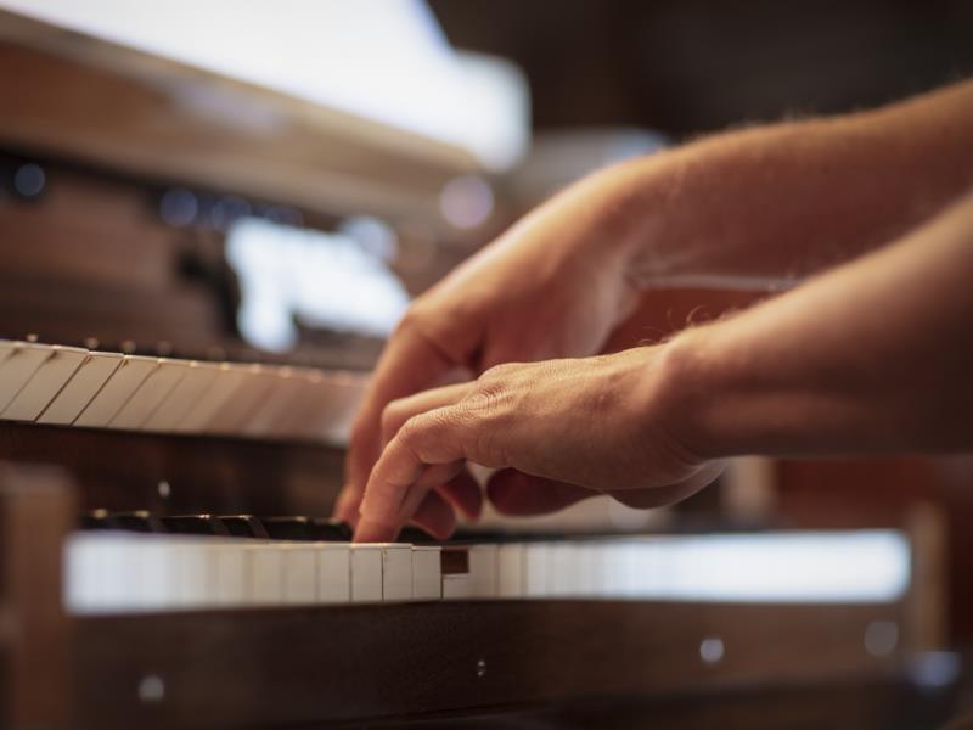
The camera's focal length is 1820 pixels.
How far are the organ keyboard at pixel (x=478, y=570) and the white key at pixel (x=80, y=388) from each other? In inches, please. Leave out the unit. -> 8.4
